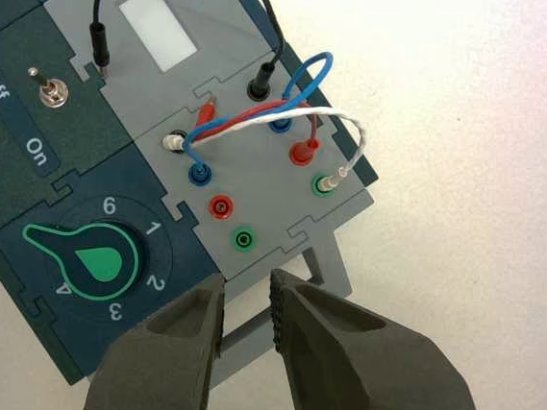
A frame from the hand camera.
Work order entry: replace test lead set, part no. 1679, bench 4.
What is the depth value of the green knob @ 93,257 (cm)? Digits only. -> 20.5
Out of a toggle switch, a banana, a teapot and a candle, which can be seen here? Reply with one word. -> Switch
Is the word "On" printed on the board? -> Yes, it is.
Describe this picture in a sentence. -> A two-jawed gripper is held over a grey, green and blue task board with a dial, a toggle switch and several plugged-in cables, on a pale surface.
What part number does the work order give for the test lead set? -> The part number given is 1679.
